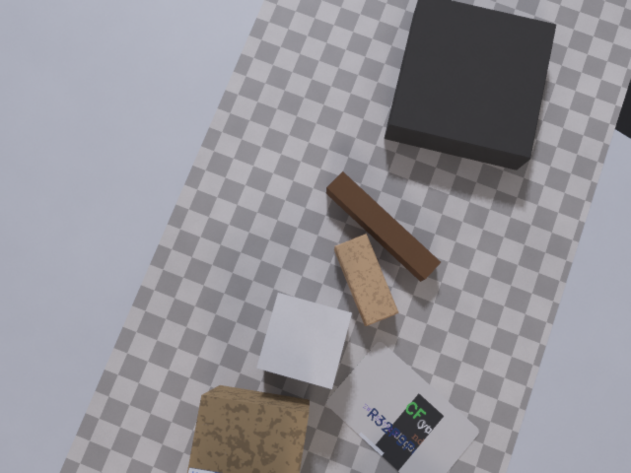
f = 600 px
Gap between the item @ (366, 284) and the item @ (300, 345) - 0.8 cm
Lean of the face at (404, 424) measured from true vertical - 90 degrees
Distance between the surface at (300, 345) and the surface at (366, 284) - 6.1 cm
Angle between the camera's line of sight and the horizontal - 81 degrees
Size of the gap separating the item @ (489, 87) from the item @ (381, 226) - 4.0 cm
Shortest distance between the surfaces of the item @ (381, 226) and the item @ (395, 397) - 4.8 cm
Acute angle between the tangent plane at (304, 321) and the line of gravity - 90 degrees
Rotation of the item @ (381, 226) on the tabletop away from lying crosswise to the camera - 44 degrees
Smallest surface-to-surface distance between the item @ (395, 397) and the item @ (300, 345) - 0.6 cm
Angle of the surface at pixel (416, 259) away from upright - 90 degrees
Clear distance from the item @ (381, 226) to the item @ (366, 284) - 0.5 cm
